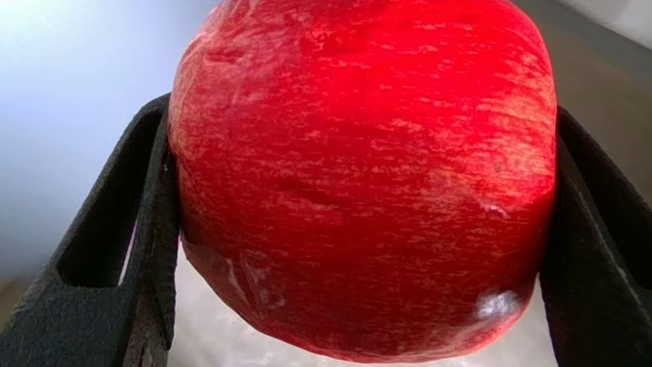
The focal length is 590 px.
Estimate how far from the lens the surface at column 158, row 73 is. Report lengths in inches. 34.9
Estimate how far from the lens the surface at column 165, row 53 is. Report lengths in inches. 34.0
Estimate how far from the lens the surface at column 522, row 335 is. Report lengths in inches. 40.8
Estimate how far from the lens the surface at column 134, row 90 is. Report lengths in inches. 34.3
